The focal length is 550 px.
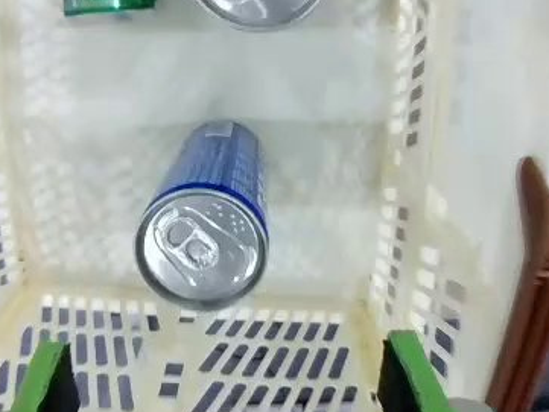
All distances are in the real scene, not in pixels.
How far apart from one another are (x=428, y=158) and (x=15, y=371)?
9.37 inches

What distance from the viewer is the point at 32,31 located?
0.978 feet

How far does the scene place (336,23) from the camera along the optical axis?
0.302 metres

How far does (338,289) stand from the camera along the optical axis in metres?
0.359

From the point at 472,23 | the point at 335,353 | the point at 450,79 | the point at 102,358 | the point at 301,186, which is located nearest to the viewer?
the point at 472,23

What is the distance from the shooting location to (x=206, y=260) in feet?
0.687

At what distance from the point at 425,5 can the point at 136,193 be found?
20.3 centimetres

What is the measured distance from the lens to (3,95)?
30.4 centimetres

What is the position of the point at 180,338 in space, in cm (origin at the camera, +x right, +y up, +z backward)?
(-5.5, -7.8, -31.6)

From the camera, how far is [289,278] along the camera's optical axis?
357 millimetres

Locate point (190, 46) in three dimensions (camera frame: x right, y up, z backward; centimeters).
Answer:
(-4.7, 9.2, -30.6)

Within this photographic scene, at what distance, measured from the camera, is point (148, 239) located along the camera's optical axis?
205 millimetres

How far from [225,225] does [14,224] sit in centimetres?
20.0

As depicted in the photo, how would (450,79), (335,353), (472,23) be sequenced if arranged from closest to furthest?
(472,23) < (450,79) < (335,353)

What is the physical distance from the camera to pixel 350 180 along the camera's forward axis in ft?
1.097

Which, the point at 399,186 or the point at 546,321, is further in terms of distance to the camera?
the point at 399,186

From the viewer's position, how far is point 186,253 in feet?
0.682

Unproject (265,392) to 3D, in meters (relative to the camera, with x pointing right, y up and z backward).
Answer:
(-0.004, -0.096, -0.275)

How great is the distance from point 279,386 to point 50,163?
19.4 cm

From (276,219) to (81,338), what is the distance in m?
0.139

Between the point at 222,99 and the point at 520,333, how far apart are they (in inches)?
8.80

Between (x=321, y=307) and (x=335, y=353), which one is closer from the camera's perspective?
(x=335, y=353)
